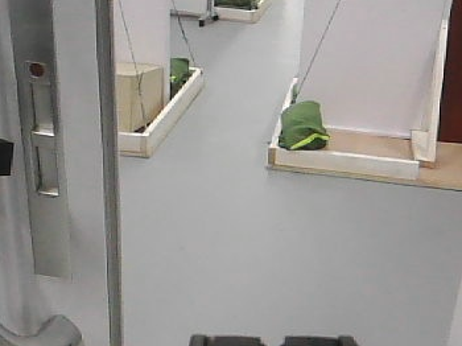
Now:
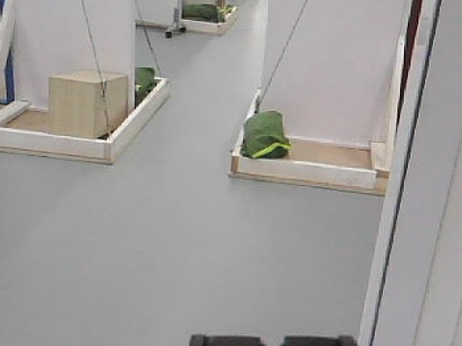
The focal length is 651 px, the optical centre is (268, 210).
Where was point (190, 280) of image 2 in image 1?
[231, 279]
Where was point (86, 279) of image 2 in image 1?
[125, 278]
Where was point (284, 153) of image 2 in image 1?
[323, 144]
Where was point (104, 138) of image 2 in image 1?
[141, 131]
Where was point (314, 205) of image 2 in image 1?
[355, 198]
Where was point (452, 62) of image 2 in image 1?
out of view
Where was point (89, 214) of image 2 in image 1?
[126, 210]
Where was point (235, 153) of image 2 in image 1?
[273, 145]
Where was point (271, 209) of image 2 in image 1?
[310, 203]
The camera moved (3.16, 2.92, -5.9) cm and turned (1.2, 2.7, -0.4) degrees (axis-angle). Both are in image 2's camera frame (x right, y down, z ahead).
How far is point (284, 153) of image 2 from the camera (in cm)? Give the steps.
Same point in image 1: (323, 144)
Lens distortion: small
Corrected for the turn = (323, 144) rotated by (-1.2, -2.7, 0.4) degrees = (293, 158)
Shift in x = 293 - 284 = 9 px, too small to triangulate
Estimated depth ~ 268.1 cm
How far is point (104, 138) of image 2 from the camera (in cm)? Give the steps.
Same point in image 1: (141, 131)
Lens distortion: small
Corrected for the turn = (141, 131) rotated by (-1.2, -2.7, 0.4) degrees = (110, 143)
Shift in x = 110 - 104 = 6 px, too small to triangulate
Estimated depth ~ 278.5 cm
